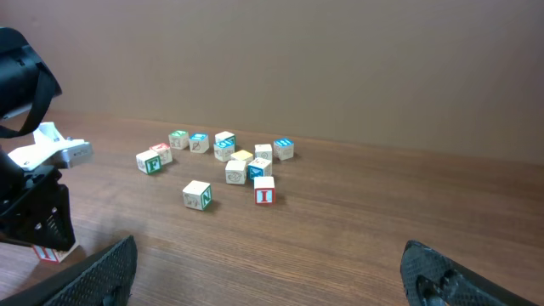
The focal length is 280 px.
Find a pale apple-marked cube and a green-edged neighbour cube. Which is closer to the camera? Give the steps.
Pale apple-marked cube: at (148, 158), depth ~ 48.8 cm
Green-edged neighbour cube: at (225, 135), depth ~ 57.0 cm
Comparison: 48.8 < 57.0
Closer: pale apple-marked cube
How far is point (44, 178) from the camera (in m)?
0.267
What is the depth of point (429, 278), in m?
0.079
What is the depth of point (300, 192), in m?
0.441
